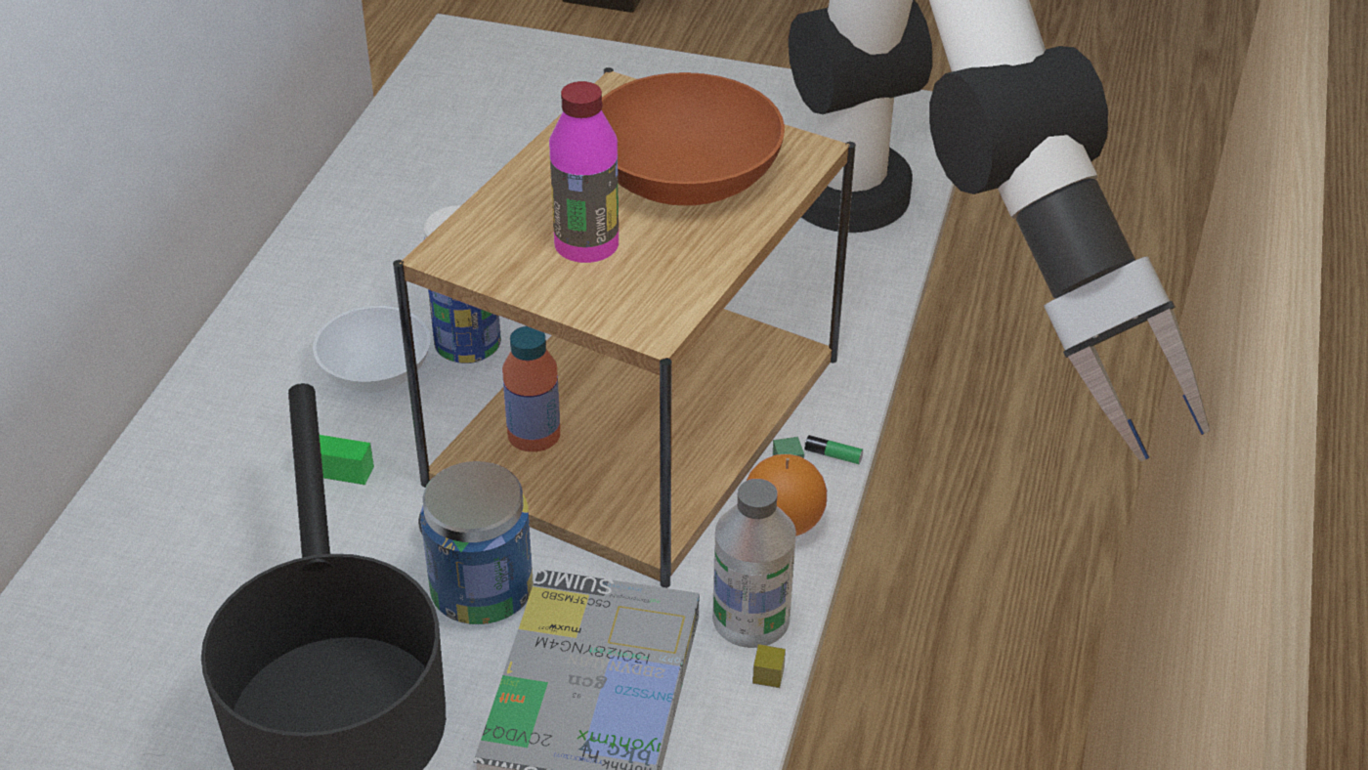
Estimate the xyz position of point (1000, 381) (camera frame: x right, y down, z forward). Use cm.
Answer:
(51.4, -0.6, 292.8)

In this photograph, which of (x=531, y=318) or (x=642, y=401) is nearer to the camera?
(x=531, y=318)

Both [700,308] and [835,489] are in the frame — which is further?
[835,489]

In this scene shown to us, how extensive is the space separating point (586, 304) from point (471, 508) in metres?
0.180

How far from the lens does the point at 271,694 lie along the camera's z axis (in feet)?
4.510

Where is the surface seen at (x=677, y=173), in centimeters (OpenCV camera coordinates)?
(-0.5, -17.3, 147.4)

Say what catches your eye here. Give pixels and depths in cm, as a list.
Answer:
- bowl (692, 137): 150.8 cm
- battery (833, 449): 156.8 cm

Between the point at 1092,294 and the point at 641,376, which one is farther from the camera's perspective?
the point at 641,376

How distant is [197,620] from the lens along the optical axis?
1.434 metres

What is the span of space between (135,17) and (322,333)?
0.349 metres

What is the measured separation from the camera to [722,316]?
1697mm

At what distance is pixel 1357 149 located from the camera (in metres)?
3.430

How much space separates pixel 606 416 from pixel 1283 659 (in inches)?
30.82

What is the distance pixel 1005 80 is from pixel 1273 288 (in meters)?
0.296

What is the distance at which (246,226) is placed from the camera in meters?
1.985

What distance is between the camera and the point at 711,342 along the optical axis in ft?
5.474

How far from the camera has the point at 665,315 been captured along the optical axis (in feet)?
4.413

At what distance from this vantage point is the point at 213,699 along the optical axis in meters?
1.264
